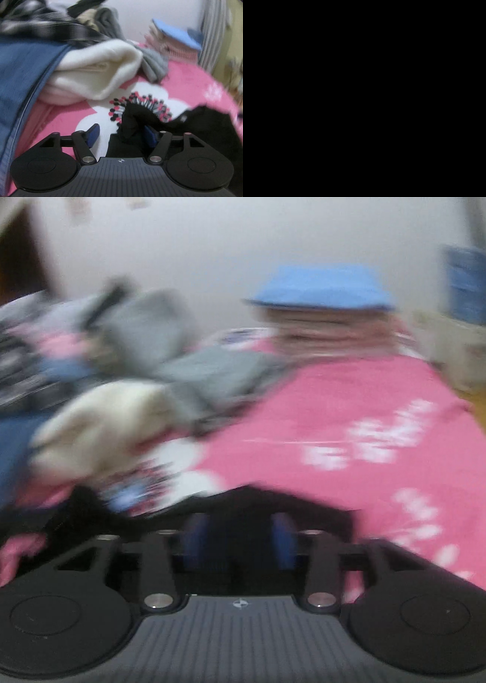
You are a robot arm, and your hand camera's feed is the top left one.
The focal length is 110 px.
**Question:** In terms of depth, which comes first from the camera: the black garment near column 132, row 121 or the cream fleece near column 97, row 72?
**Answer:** The black garment

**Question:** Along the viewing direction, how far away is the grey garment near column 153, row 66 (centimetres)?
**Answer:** Approx. 29.5 centimetres

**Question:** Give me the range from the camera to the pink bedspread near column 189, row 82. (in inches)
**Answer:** Approx. 13.0 inches

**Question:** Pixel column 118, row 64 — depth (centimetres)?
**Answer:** Approx. 20.3 centimetres

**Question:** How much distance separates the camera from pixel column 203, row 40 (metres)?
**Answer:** Approx. 1.061 metres

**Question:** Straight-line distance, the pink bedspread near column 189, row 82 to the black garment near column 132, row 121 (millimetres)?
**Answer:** Approx. 285 millimetres

